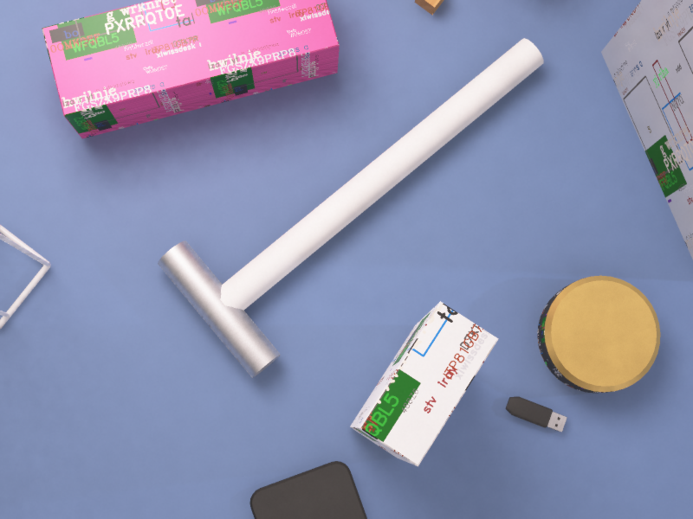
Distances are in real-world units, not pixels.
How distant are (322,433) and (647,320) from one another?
0.825ft

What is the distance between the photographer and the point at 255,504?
0.847 meters

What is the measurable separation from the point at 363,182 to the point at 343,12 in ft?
0.469

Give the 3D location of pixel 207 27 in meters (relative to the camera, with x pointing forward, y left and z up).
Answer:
(0.834, 0.099, 0.166)

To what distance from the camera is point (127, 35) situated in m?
0.832

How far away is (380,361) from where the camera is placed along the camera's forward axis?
2.862ft

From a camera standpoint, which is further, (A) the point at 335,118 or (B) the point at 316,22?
(A) the point at 335,118

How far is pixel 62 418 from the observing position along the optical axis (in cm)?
85.9

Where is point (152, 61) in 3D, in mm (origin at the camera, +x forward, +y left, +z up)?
(829, 138, 141)

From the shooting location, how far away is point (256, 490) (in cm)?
84.9

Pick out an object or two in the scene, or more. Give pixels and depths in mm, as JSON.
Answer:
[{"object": "can", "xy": [599, 335], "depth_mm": 844}, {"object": "box", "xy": [424, 383], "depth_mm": 697}]

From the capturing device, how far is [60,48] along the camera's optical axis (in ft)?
2.719

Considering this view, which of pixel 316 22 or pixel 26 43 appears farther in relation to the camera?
pixel 26 43

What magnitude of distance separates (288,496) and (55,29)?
0.375 metres

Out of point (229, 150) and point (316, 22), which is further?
point (229, 150)

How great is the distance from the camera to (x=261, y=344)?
0.847m

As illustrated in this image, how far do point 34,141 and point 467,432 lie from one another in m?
0.394

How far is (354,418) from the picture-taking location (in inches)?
34.09
